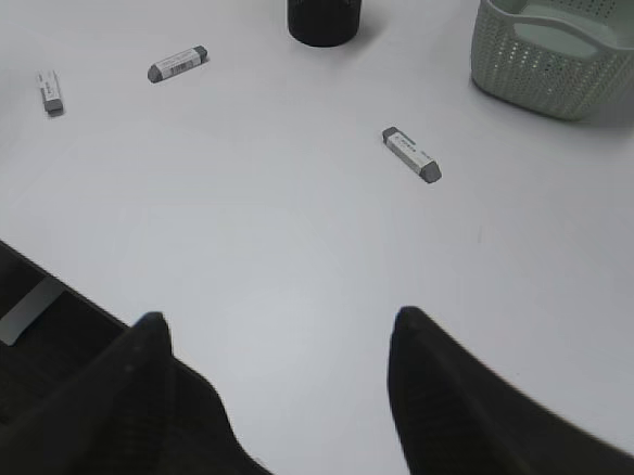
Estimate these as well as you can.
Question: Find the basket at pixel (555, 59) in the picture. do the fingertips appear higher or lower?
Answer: Lower

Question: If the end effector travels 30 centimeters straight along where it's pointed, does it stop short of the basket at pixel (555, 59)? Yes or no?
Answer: Yes

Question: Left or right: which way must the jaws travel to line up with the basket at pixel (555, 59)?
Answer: Right

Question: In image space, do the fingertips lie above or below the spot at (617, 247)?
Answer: Below

